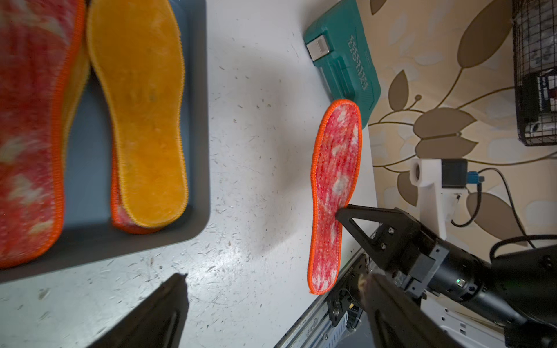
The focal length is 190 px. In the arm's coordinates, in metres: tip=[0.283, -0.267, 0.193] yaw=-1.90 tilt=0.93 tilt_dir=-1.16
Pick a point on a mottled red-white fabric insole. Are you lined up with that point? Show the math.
Mottled red-white fabric insole: pixel (337, 151)
Spot straight below the gripper: (178, 238)
Error right in the picture ≈ 0.157 m
Error up in the picture ≈ 0.092 m
Picture right, in the arm's axes = (cos(yaw), sin(yaw)) = (cos(-1.90), sin(-1.90)) = (-0.323, -0.946)
Picture up, in the arm's axes = (-sin(yaw), cos(yaw)) = (0.946, -0.323)
Move = error right × picture right + error up × picture up = 0.157 × (-0.323, -0.946) + 0.092 × (0.946, -0.323) = (0.036, -0.178) m
Goal = tip + move = (0.283, -0.267) + (0.036, -0.178) = (0.319, -0.445) m
Distance to move = √(0.036² + (-0.178)²) = 0.182 m
Lined up (within 0.02 m)? 0.182 ≥ 0.02, so no
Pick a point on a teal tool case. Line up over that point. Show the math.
Teal tool case: pixel (335, 40)
Spot straight below the gripper: (178, 238)
Error right in the picture ≈ 0.268 m
Error up in the picture ≈ 0.330 m
Picture right, in the arm's axes = (cos(yaw), sin(yaw)) = (cos(-1.90), sin(-1.90)) = (-0.323, -0.946)
Picture up, in the arm's axes = (-sin(yaw), cos(yaw)) = (0.946, -0.323)
Move = error right × picture right + error up × picture up = 0.268 × (-0.323, -0.946) + 0.330 × (0.946, -0.323) = (0.226, -0.360) m
Goal = tip + move = (0.283, -0.267) + (0.226, -0.360) = (0.509, -0.627) m
Distance to move = √(0.226² + (-0.360)²) = 0.425 m
Lined up before moving (within 0.02 m)? 0.425 ≥ 0.02, so no
